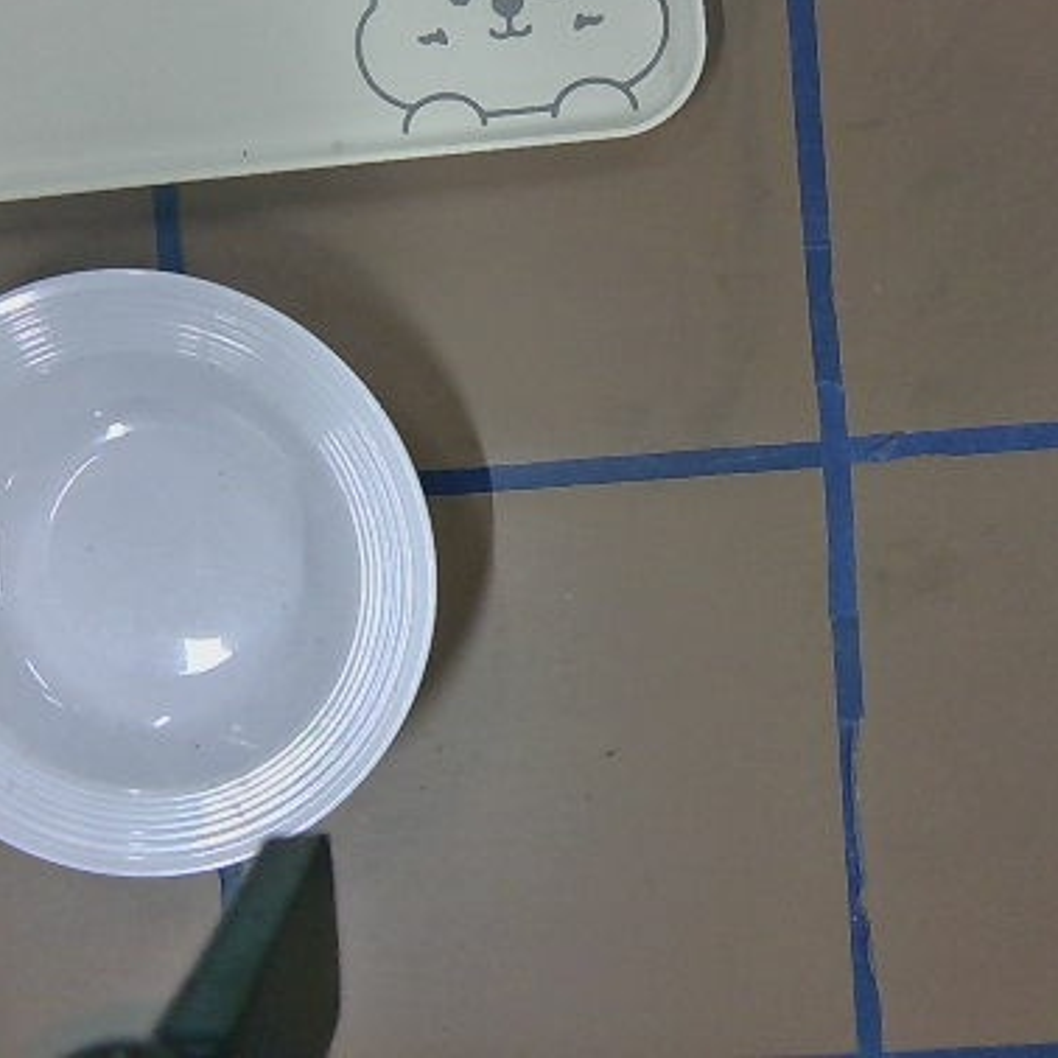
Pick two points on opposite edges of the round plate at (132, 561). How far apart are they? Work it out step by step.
Real size ≈ 22.1 cm
Edge pixels: (135, 272), (135, 874)
Size in pixels = 874 − 272 = 602 px
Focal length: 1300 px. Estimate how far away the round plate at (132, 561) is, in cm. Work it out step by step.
Depth = focal length × real size ÷ size in pixels = 1300 × 22.1 ÷ 602 = 47.7 cm
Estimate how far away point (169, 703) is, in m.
0.50
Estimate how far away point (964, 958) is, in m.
0.50
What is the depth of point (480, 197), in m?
0.49
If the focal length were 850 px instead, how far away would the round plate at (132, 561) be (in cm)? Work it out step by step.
Depth = focal length × real size ÷ size in pixels = 850 × 22.1 ÷ 602 = 31.2 cm
